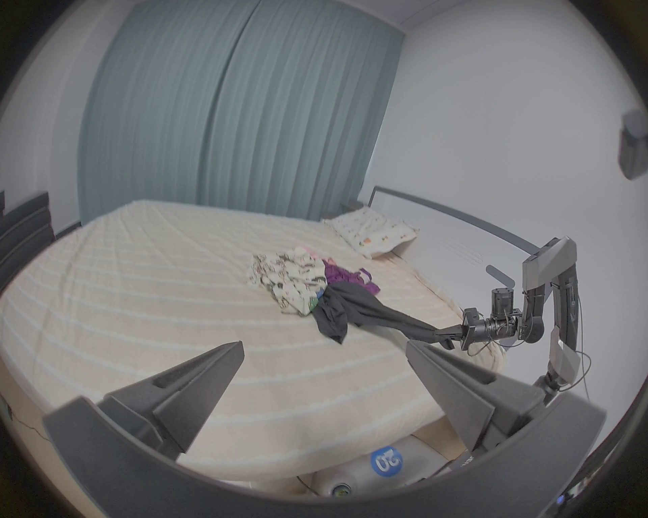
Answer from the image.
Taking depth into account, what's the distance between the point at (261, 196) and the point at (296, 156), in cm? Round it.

50 cm

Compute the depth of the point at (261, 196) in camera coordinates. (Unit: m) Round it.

1.57 m

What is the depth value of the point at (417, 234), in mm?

1035 mm

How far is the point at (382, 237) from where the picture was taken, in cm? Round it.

106 cm

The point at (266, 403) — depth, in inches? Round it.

10 in

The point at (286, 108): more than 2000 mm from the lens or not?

no

